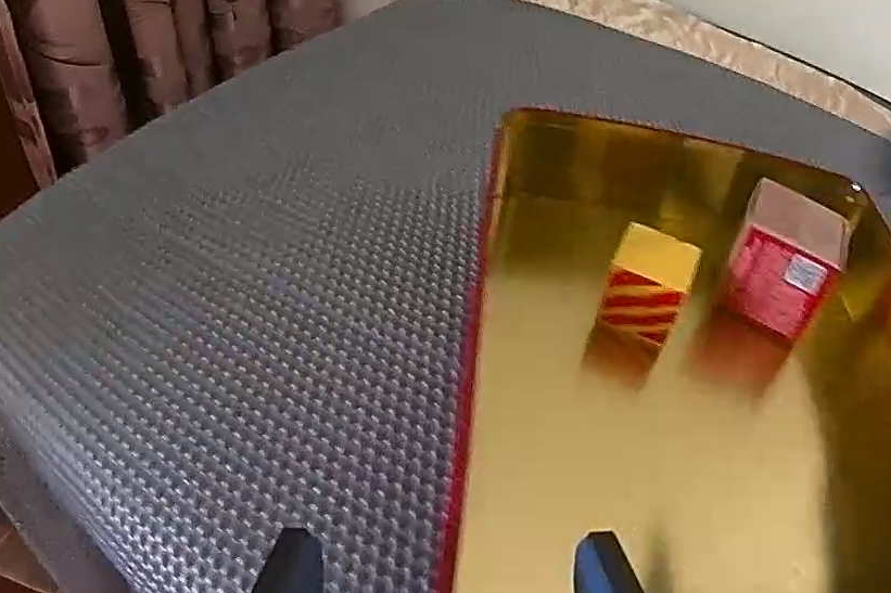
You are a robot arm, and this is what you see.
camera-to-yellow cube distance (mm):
235
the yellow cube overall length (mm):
42
